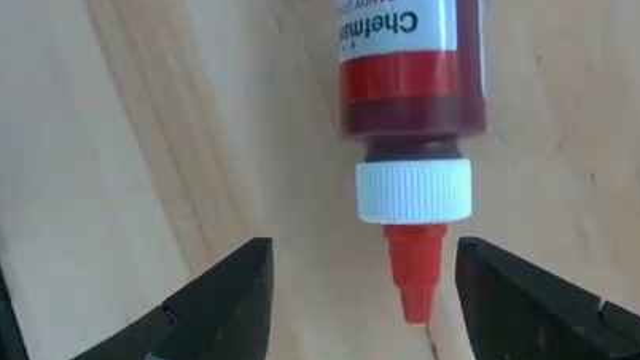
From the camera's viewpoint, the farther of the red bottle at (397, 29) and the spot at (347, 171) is the spot at (347, 171).
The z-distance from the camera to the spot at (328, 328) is 15.2cm.
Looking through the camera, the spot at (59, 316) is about 17.6cm away.
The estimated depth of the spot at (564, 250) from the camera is 13.5cm.
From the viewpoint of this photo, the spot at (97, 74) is 16.8cm away.
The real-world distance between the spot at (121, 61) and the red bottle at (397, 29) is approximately 9.8cm.
